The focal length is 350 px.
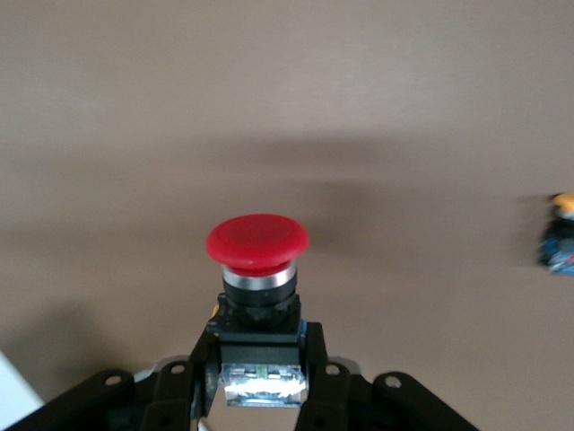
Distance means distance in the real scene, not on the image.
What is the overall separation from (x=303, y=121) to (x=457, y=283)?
25.8 centimetres

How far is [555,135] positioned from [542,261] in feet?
0.451

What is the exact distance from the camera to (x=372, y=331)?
0.438 m

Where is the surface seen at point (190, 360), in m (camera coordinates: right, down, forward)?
(-0.035, 0.051, 0.124)

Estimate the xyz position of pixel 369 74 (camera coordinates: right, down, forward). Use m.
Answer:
(0.082, -0.147, 0.355)

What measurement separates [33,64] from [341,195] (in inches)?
15.33

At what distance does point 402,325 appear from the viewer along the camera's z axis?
43.0cm

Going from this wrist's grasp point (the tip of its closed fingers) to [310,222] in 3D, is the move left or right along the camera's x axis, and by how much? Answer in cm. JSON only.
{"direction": "right", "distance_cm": 3.6}

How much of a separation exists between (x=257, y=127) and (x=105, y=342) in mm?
388

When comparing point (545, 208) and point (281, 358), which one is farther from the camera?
point (545, 208)

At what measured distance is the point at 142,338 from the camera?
494mm

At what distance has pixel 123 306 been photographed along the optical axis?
1.584 ft

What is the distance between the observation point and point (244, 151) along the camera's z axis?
0.397 metres

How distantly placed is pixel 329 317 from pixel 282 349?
0.318 metres

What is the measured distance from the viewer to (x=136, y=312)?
483 mm

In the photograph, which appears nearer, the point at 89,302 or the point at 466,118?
the point at 466,118

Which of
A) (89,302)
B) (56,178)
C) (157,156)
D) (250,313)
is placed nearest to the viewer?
(250,313)

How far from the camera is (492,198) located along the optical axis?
0.372m

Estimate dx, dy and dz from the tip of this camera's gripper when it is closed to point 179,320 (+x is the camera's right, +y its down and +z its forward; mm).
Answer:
(-140, 82, 312)

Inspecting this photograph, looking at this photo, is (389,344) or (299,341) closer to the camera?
(299,341)

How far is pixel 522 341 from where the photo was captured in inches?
16.30

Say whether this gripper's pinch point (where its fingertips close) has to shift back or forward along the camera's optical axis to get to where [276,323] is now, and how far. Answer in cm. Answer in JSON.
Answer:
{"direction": "back", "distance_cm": 2.5}

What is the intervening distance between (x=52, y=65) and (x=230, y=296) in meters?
0.418

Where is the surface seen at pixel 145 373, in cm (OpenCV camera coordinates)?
(-20.8, 22.7, 49.8)

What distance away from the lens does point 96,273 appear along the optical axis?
47.3 cm

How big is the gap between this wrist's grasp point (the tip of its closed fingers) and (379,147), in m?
0.272

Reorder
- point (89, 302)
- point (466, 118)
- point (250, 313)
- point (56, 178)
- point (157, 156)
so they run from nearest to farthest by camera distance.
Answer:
point (250, 313) → point (466, 118) → point (157, 156) → point (56, 178) → point (89, 302)
